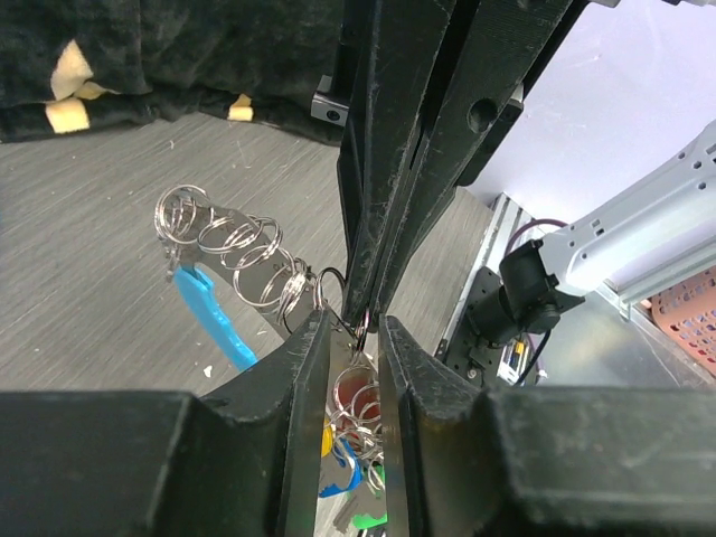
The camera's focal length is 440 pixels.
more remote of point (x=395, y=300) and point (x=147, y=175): point (x=395, y=300)
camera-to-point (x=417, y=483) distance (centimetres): 6.2
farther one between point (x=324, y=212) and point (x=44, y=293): point (x=324, y=212)
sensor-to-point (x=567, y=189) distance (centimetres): 75.5
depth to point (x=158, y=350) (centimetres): 38.3
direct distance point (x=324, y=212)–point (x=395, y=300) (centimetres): 14.5
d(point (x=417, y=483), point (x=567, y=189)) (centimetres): 79.6
